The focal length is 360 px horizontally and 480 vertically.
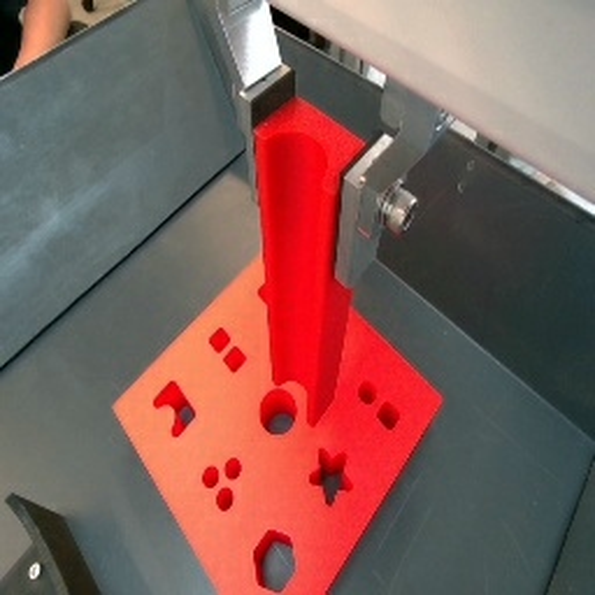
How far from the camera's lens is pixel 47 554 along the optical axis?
288mm

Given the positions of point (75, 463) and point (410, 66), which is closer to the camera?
point (410, 66)

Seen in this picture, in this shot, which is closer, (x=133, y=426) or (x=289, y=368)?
(x=289, y=368)

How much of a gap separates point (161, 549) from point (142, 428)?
0.285 ft

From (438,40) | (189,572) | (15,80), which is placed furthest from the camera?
(15,80)

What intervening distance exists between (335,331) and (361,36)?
10.7 cm

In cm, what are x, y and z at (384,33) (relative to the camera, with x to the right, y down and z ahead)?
(2.0, -4.3, 7.7)

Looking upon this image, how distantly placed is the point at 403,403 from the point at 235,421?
0.156 metres

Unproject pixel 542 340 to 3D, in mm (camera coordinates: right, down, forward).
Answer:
(248, 32, 354)

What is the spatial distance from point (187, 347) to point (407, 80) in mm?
331

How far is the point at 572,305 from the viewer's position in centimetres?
31.9

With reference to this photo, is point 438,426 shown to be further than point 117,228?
No

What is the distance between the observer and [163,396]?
0.358 m

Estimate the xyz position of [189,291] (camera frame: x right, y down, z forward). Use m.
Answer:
(-0.129, -0.005, 0.460)

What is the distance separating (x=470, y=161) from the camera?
1.120 ft

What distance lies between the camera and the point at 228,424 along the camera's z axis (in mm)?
335

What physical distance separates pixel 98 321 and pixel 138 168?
6.63 inches

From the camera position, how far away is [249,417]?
33.7 centimetres

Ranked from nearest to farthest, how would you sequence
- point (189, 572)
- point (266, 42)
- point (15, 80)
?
point (266, 42) → point (189, 572) → point (15, 80)

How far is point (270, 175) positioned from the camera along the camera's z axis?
0.133 meters

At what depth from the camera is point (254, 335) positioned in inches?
14.74

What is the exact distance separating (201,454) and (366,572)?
0.550ft

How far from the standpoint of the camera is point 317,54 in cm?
43.1
